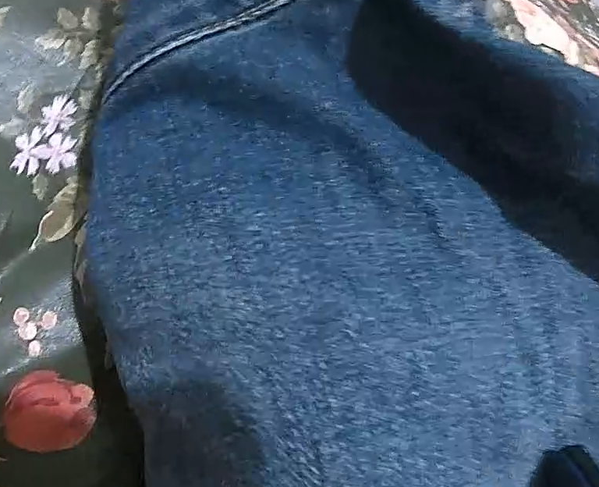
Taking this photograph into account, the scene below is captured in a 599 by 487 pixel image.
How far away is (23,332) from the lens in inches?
4.85

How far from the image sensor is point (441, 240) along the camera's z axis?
0.412 feet

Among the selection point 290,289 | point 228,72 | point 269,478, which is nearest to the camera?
point 269,478

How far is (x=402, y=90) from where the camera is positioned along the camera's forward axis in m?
0.146

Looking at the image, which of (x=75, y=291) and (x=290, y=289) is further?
(x=75, y=291)

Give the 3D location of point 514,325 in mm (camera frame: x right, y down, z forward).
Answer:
(58, 21, 119)

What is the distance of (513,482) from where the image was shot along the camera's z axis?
0.320 feet

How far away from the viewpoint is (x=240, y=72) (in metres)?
0.131

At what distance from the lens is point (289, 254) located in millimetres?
113

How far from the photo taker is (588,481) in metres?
0.083

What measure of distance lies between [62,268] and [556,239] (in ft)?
0.507

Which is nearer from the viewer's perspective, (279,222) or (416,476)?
(416,476)

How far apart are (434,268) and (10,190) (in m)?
0.127

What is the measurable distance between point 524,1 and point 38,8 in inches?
8.89

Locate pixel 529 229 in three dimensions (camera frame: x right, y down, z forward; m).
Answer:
(0.071, -0.006, 0.137)

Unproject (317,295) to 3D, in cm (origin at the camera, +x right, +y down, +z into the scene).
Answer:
(0.4, 1.2, 11.0)

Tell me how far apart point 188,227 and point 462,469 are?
86mm

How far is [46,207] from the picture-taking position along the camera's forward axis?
136 mm

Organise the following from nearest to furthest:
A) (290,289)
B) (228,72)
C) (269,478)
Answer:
(269,478) < (290,289) < (228,72)

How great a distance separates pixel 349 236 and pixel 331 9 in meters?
0.080

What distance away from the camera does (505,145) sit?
141 mm

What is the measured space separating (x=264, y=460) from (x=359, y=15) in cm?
13.5

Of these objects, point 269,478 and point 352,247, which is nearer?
point 269,478
